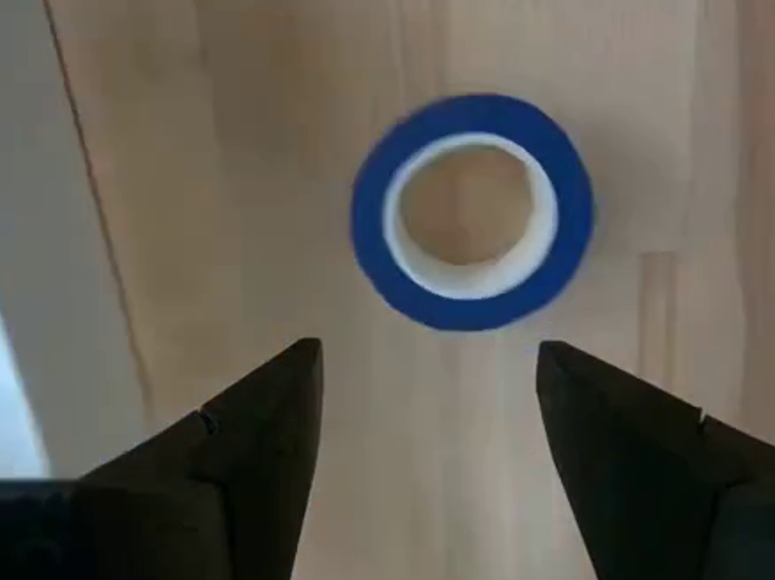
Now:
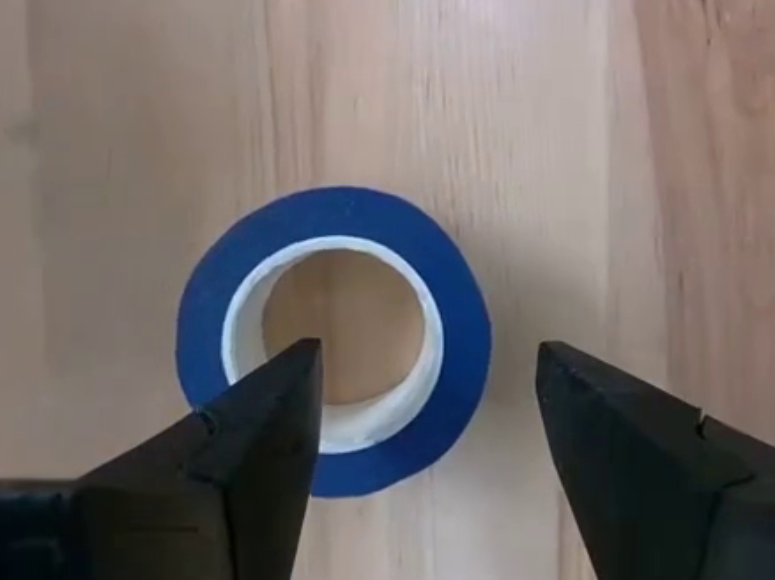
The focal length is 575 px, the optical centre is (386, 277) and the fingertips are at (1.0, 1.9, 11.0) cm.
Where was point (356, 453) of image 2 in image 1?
[485, 300]
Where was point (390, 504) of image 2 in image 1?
[507, 334]
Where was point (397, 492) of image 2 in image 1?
[512, 325]
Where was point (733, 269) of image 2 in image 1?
out of view
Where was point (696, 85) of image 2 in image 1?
out of view
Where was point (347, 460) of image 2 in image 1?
[478, 305]
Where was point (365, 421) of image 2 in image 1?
[491, 277]
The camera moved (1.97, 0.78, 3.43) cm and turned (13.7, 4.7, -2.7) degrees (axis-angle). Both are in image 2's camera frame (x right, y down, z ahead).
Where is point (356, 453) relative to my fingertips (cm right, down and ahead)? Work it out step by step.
In image 1: (485, 300)
Lens distortion: small
Corrected for the turn = (485, 300) rotated by (-13.7, -4.7, 2.7) degrees = (435, 445)
Disparity in x = 435 - 356 = 79 px
Pixels from centre = 435 - 386 = 49 px
Depth = (focal length × move right - pixels from centre × move ahead) / disparity = (575 × 1.97 - 49 × 3.43) / 79 = (1132.75 - 168.07) / 79 = 964.68 / 79 = 12.2 cm
Right of the camera = (x - centre x) × depth / focal length = (356 - 386) × 12.2 / 575 = -0.6 cm
Down from the camera = (y - centre y) × depth / focal length = (453 - 277) × 12.2 / 575 = 3.7 cm
From the fingertips = (right, down, depth) - fingertips = (-0.6, 3.7, 12.2) - (1.0, 1.9, 11.0) = (-1.6, 1.8, 1.2) cm
Would closing now pinch that exact spot? no
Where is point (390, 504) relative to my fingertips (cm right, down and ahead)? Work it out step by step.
In image 1: (507, 334)
Lens distortion: small
Corrected for the turn = (507, 334) rotated by (-13.7, -4.7, 2.7) degrees = (457, 482)
Disparity in x = 457 - 390 = 67 px
Pixels from centre = 457 - 386 = 71 px
Depth = (focal length × move right - pixels from centre × move ahead) / disparity = (575 × 1.97 - 71 × 3.43) / 67 = (1132.75 - 243.53) / 67 = 889.22 / 67 = 13.3 cm
Right of the camera = (x - centre x) × depth / focal length = (390 - 386) × 13.3 / 575 = 0.1 cm
Down from the camera = (y - centre y) × depth / focal length = (504 - 277) × 13.3 / 575 = 5.3 cm
From the fingertips = (right, down, depth) - fingertips = (0.1, 5.3, 13.3) - (1.0, 1.9, 11.0) = (-0.9, 3.4, 2.3) cm
Would closing now pinch that exact spot? no
